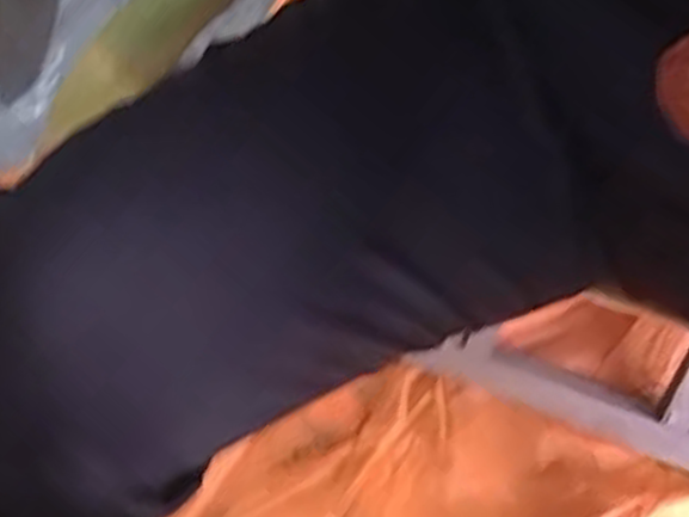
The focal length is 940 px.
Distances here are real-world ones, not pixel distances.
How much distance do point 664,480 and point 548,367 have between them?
0.360 feet

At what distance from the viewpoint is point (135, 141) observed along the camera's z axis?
1.021ft

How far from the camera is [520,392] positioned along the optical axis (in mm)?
699

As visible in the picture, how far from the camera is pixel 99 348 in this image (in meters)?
0.277

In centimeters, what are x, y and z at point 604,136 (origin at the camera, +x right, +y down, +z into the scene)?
(9.8, -4.7, 38.8)

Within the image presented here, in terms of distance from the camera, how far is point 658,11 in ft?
1.273

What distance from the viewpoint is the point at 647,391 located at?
2.429ft

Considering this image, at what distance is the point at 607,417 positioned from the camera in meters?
0.709

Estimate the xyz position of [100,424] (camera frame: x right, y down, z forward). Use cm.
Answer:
(-7.4, 5.0, 27.7)

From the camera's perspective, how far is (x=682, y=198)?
0.369 meters

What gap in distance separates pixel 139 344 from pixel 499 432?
47.0 cm

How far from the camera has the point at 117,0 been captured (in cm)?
86.8

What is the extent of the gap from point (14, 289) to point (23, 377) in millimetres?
26

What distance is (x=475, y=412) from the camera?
0.714 meters

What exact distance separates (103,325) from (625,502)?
503 millimetres

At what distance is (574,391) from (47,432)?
1.646 feet

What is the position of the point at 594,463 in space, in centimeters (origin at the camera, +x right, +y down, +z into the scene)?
(17.2, 14.6, 70.4)
